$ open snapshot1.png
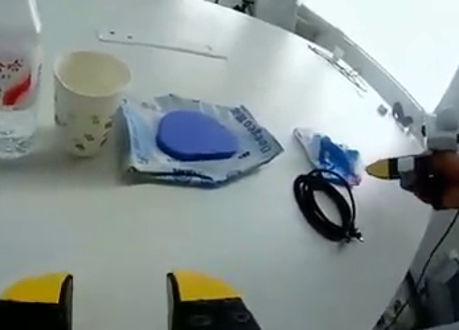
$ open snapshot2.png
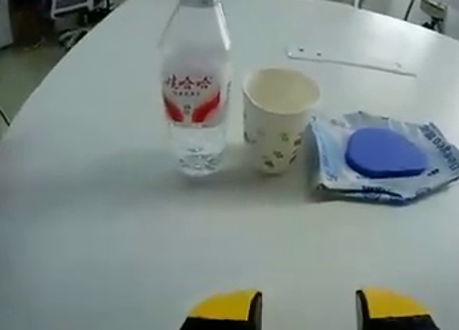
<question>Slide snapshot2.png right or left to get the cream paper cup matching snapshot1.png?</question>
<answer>Left.</answer>
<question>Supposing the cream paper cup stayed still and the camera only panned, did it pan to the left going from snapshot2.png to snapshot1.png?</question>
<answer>No.</answer>
